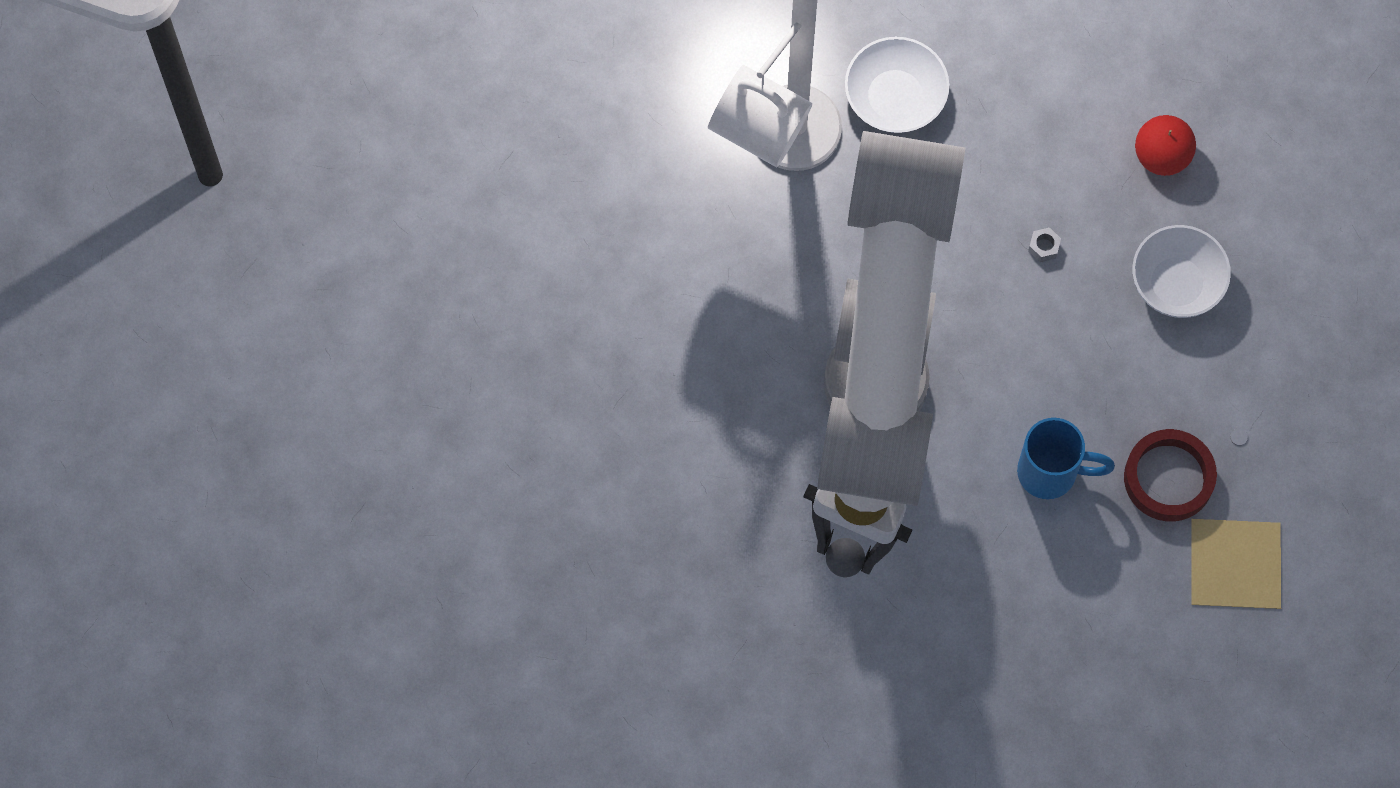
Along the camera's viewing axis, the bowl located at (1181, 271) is 3.9 metres out.
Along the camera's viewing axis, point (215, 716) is 3.7 metres out.
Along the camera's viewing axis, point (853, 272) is 3.9 metres out.
